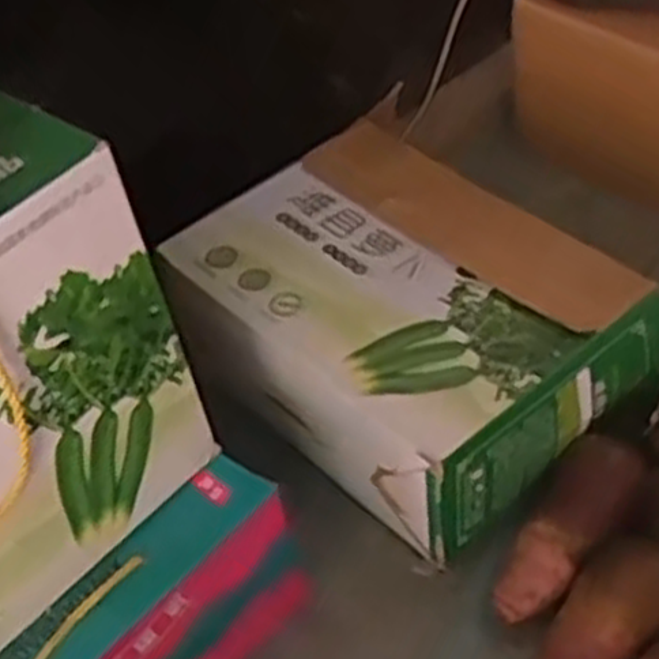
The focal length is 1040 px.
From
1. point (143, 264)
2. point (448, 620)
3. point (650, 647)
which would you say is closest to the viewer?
point (143, 264)

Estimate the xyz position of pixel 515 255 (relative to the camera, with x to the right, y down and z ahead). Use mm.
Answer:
(155, -61, 866)

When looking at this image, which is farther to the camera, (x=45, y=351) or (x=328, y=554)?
(x=328, y=554)

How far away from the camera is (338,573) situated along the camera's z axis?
826mm

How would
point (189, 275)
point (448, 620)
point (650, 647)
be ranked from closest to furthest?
point (650, 647) < point (448, 620) < point (189, 275)

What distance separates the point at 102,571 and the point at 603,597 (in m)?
0.358

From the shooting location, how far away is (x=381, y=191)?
0.978 m

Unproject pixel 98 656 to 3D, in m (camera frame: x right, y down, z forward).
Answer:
(-0.151, 0.214, 0.671)

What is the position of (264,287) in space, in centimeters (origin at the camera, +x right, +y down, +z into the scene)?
(-5.4, -3.4, 89.0)

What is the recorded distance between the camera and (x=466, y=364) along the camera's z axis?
803 mm

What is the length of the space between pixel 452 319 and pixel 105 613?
35.7cm

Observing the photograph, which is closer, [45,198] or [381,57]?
[45,198]

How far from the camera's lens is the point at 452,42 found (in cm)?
120.6

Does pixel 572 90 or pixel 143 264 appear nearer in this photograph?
pixel 143 264

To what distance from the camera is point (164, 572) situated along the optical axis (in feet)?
2.324

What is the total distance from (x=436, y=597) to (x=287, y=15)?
0.603 meters

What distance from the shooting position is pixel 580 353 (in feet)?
2.612

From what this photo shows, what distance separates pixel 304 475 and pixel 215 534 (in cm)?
19.8

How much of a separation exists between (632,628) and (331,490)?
0.953ft

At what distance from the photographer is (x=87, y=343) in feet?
2.077

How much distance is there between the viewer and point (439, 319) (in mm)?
856

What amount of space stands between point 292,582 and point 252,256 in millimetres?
284

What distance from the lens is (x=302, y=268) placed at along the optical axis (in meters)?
0.900
